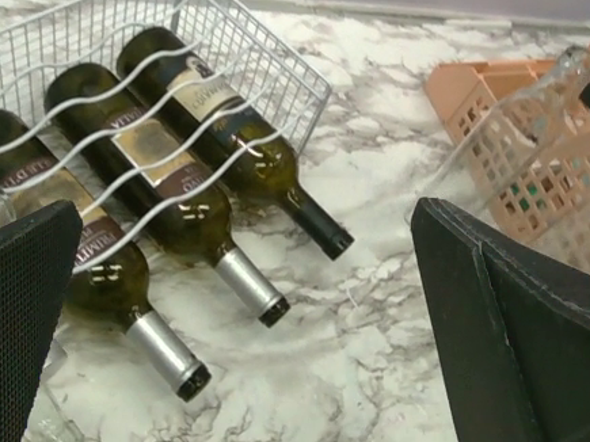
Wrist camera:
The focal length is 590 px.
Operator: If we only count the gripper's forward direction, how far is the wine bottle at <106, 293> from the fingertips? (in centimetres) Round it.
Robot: 11 centimetres
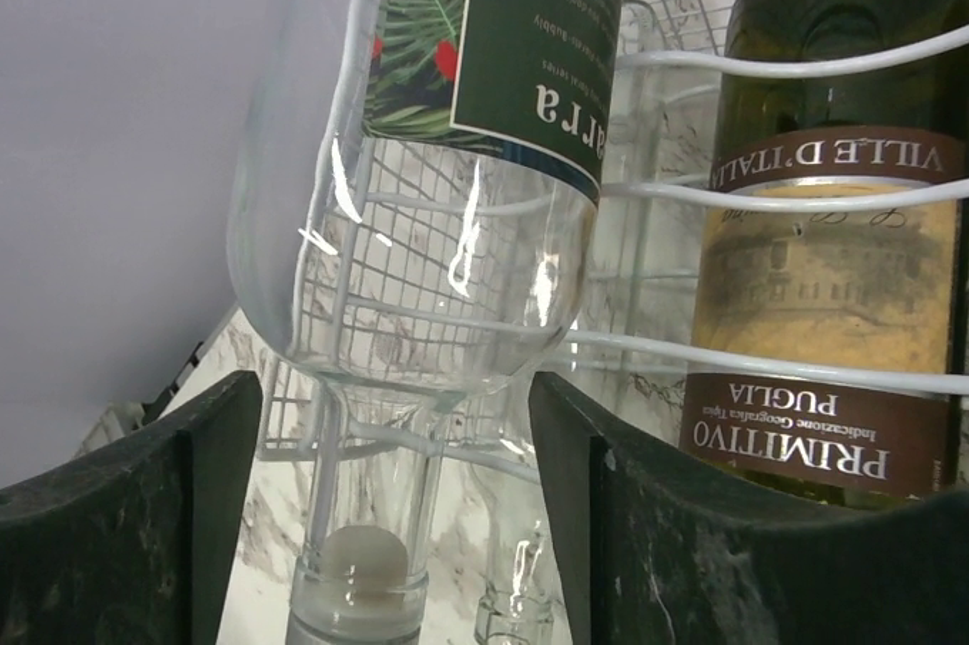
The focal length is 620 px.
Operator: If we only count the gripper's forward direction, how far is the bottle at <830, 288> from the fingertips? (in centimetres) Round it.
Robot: 3 centimetres
